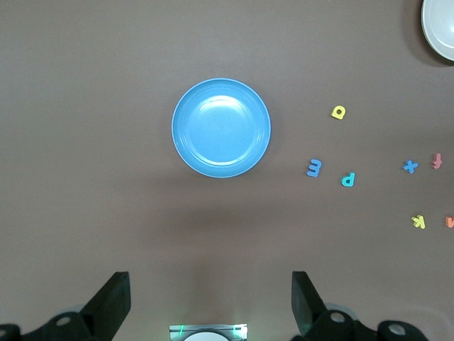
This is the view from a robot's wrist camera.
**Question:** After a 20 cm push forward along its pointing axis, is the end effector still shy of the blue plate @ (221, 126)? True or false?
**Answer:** true

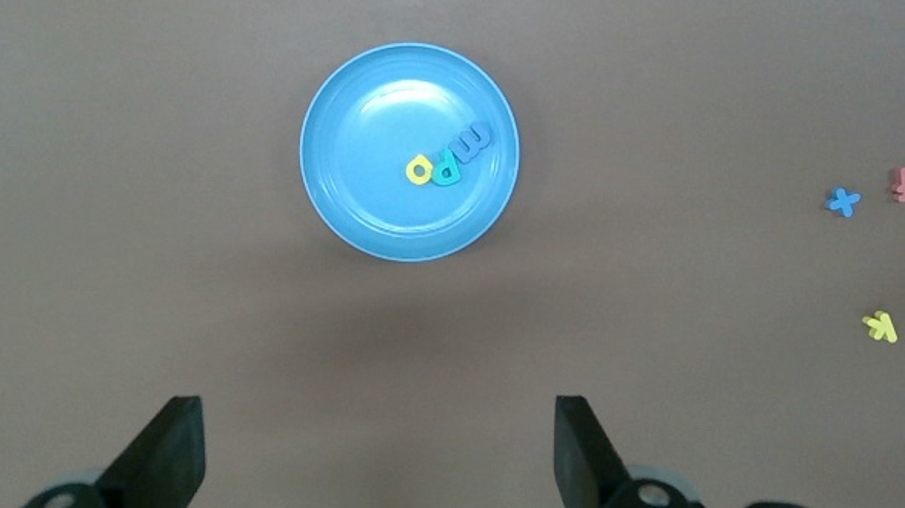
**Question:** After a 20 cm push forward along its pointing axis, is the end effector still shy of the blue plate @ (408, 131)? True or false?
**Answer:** true

